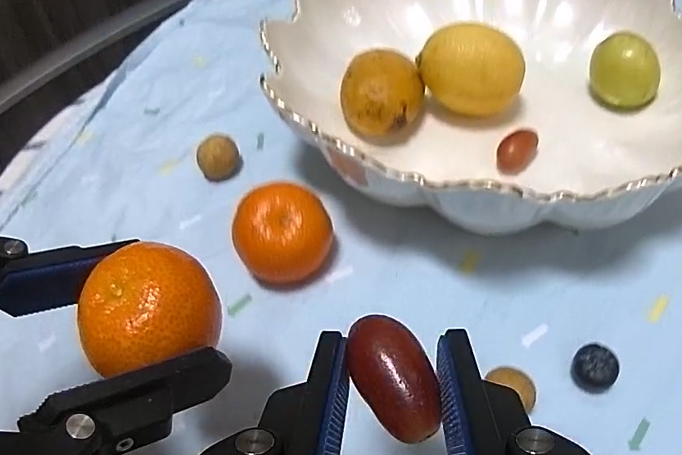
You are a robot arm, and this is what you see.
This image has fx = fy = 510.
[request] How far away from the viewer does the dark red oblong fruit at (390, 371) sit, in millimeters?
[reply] 111mm
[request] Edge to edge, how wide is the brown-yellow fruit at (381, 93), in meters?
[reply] 0.047m
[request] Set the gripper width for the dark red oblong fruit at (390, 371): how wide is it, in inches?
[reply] 0.7in
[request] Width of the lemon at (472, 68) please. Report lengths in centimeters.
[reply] 5.9cm
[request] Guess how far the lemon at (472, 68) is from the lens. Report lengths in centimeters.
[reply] 26.5cm
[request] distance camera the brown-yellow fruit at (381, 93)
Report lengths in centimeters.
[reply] 26.9cm
